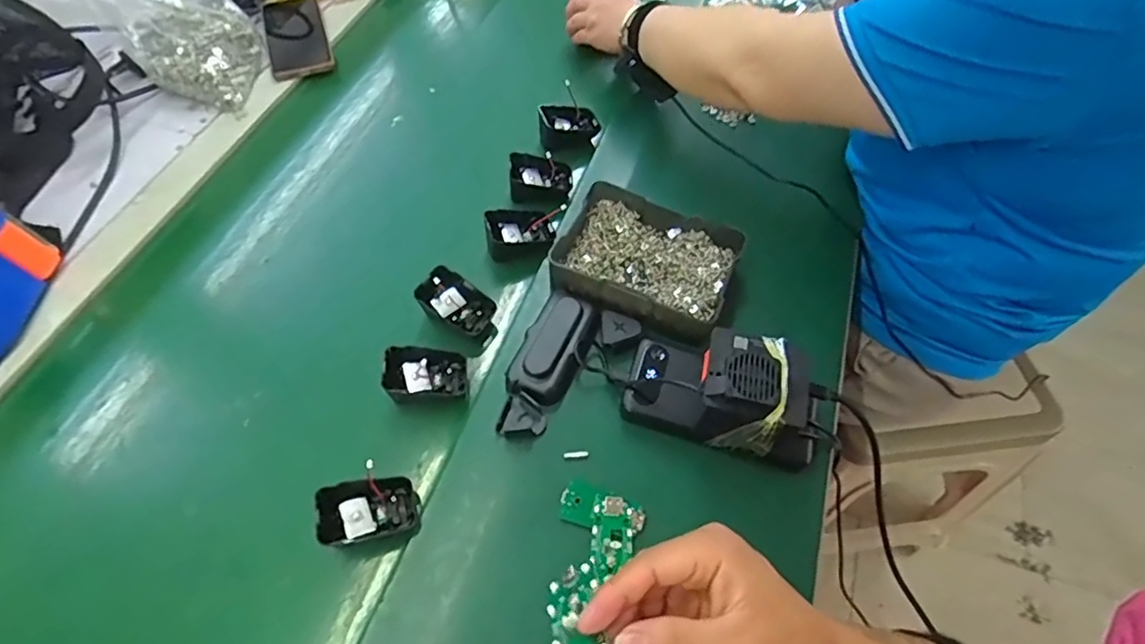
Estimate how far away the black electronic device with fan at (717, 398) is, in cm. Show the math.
Edge pixels: (635, 358), (813, 412)
Physical span ~ 14.9 cm
Apparent span = sqrt((813 - 635)**2 + (412 - 358)**2) = 186 px
Focal length ~ 590 px
Distance = focal length * physical span / apparent span = 590 * 14.9 / 186 = 47.3 cm
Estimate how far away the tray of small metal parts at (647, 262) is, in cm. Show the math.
Edge pixels: (556, 242), (724, 304)
Physical span ~ 17.1 cm
Apparent span = sqrt((724 - 556)**2 + (304 - 242)**2) = 179 px
Distance = focal length * physical span / apparent span = 590 * 17.1 / 179 = 56.4 cm
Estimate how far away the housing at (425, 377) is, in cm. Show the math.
Edge pixels: (381, 374), (468, 374)
Physical span ~ 7.4 cm
Apparent span = 468 - 381 = 87 px
Distance = focal length * physical span / apparent span = 590 * 7.4 / 87 = 50.2 cm
